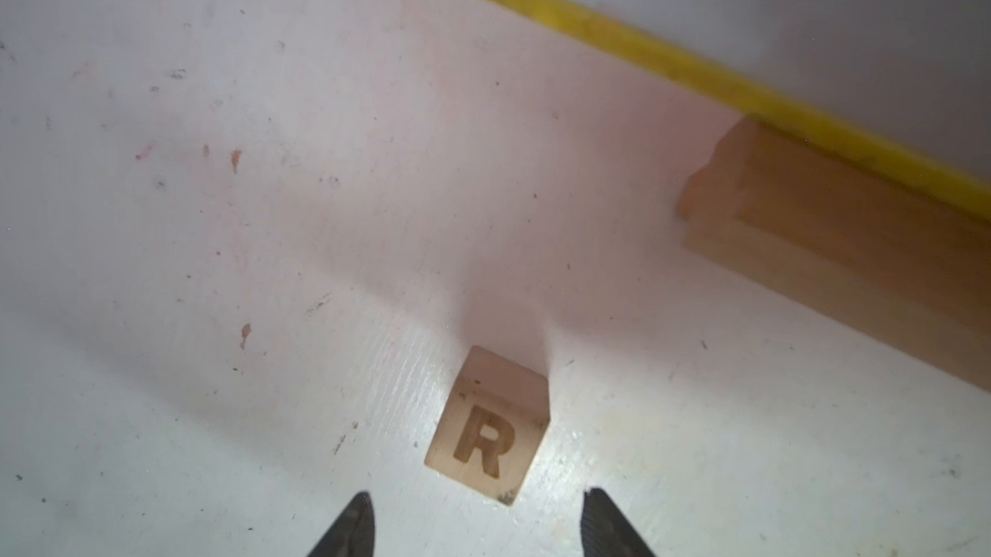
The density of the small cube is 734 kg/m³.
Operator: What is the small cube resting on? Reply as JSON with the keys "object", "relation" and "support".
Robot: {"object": "small cube", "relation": "on", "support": "pale speckled surface"}
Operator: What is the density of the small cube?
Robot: 734 kg/m³
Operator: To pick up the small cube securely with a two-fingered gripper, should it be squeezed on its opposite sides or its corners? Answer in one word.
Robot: Sides
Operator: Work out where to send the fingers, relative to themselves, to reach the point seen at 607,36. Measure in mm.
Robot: The arm brings its fingertips to the point seen at 607,36 by translating the gripper 35 mm to the right, 100 mm up and 72 mm forward.
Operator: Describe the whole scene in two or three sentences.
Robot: A small wooden cube marked with the letter R sits on a pale, scuffed and speckled surface, between two dark gripper tips at the bottom edge. A longer wooden piece lies at the right, partly beneath a yellow strip that runs diagonally across the upper right.
